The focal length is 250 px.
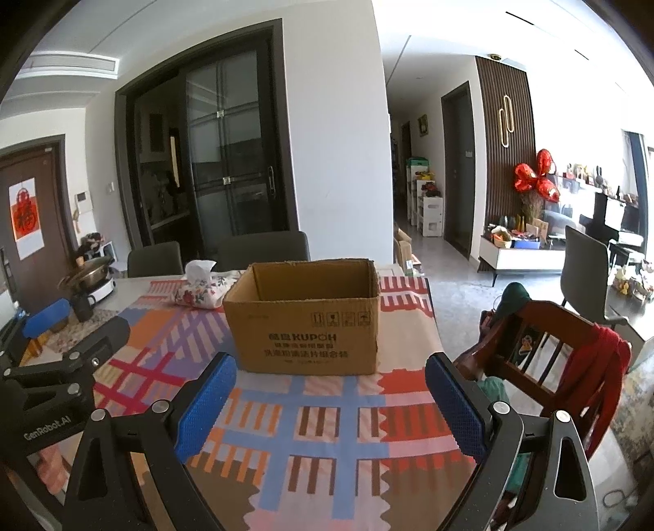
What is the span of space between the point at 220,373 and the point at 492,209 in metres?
2.720

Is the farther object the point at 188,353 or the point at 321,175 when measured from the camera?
the point at 321,175

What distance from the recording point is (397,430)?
294 mm

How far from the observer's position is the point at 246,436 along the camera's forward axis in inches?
11.75

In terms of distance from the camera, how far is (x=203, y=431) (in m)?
0.073

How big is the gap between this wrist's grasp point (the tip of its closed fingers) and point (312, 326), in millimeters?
228

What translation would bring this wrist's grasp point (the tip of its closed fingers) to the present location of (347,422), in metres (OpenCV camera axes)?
(0.023, 0.163, 0.188)

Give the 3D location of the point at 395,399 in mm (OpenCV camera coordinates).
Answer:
(98, 180, 345)

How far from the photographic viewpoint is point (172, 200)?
2828 mm

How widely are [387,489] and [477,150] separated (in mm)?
2812

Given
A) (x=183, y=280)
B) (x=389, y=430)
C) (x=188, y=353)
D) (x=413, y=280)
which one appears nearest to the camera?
(x=389, y=430)

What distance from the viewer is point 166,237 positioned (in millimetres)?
2192

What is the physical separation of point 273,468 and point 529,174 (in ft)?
9.133

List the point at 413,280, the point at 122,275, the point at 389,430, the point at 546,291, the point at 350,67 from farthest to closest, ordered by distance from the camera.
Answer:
the point at 546,291
the point at 122,275
the point at 350,67
the point at 413,280
the point at 389,430

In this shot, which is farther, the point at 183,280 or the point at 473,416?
the point at 183,280

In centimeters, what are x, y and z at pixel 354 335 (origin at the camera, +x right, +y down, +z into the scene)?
(3.4, 7.8, 35.6)

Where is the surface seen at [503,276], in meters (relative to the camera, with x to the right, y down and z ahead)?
(1.727, -0.050, 2.095)

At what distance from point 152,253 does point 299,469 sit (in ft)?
3.827

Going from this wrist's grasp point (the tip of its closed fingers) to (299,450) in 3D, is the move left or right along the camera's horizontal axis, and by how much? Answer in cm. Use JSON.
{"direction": "left", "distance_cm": 4.3}

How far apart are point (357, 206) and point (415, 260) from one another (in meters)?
0.893

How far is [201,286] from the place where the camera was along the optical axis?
635mm

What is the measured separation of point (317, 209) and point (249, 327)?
126.3 cm

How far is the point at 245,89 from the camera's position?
1264 mm

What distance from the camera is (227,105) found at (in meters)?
1.316

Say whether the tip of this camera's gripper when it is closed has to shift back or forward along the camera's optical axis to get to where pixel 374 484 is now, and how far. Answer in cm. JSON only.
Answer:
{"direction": "forward", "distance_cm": 9.6}

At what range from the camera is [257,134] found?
1.419 metres
